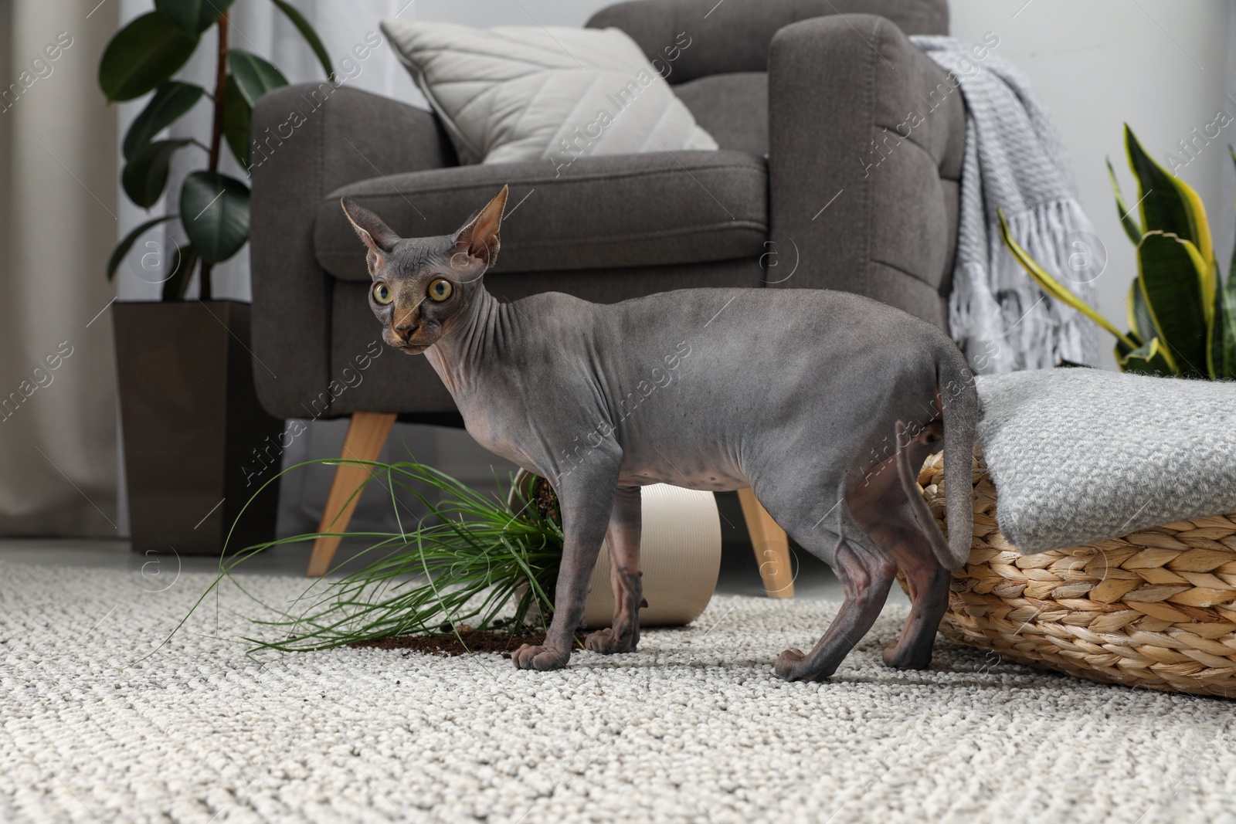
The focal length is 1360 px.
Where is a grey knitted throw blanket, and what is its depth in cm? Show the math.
Location: (1031, 214)
Edges: (986, 51), (1038, 367)
Size in pixels = √((1038 - 986)² + (367 - 51)²) = 320 px
True size ≈ 41.8 cm
Distance from the camera = focal length · true size / size in pixels = 1360 · 41.8 / 320 = 177.6 cm
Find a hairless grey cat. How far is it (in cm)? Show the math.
Location: (698, 424)
Edges: (372, 305), (970, 523)
Size in pixels = √((970 - 372)² + (523 - 305)²) = 636 px
True size ≈ 50.2 cm
Distance from the camera = focal length · true size / size in pixels = 1360 · 50.2 / 636 = 107.3 cm
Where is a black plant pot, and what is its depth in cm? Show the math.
Location: (191, 426)
Edges: (174, 303), (212, 552)
Size in pixels = √((212 - 174)² + (552 - 303)²) = 252 px
True size ≈ 34.8 cm
Distance from the camera = focal length · true size / size in pixels = 1360 · 34.8 / 252 = 187.8 cm
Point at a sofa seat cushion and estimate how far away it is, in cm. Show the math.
Location: (572, 210)
Edges: (317, 218), (765, 203)
Size in pixels = √((765 - 317)² + (218 - 203)²) = 448 px
True size ≈ 49.3 cm
Distance from the camera = focal length · true size / size in pixels = 1360 · 49.3 / 448 = 149.7 cm
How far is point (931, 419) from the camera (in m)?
1.040
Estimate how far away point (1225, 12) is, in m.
1.957
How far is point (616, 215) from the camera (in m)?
1.486
